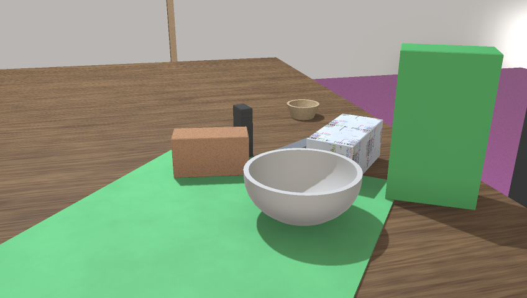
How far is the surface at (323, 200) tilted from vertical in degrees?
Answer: roughly 3°
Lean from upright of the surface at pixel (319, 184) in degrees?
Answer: roughly 42°
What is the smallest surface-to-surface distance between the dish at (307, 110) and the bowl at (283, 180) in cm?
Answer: roughly 26.2 cm
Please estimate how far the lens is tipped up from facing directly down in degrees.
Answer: roughly 69°
